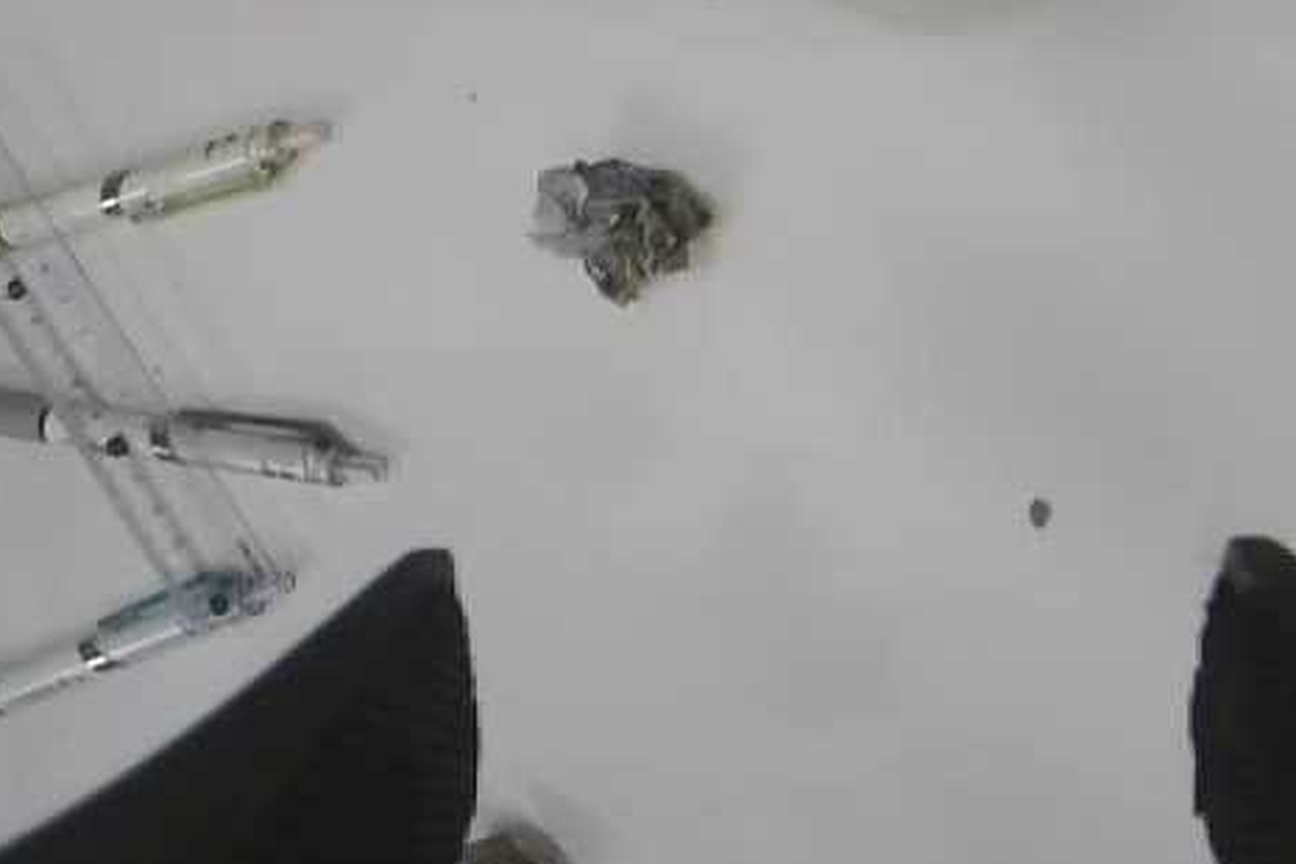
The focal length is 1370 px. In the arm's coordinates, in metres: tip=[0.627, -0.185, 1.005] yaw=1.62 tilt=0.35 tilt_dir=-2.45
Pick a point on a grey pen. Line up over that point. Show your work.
Grey pen: pixel (235, 444)
Spot straight below the gripper: (997, 273)
Offset right in the picture ≈ -0.197 m
Offset up in the picture ≈ -0.050 m
Picture right, in the arm's axes = (cos(yaw), sin(yaw)) = (cos(1.62), sin(1.62)) = (-0.049, 0.999)
Picture up, in the arm's axes = (-sin(yaw), cos(yaw)) = (-0.999, -0.049)
Move = offset right * picture right + offset up * picture up = -0.197 * (-0.049, 0.999) + (-0.050) * (-0.999, -0.049) = (0.060, -0.194) m
Target = tip + move = (0.627, -0.185) + (0.060, -0.194) = (0.687, -0.379) m
Distance to move = sqrt(0.060^2 + (-0.194)^2) = 0.203 m
Lined up before moving (within 0.02 m)? 0.203 >= 0.02, so no
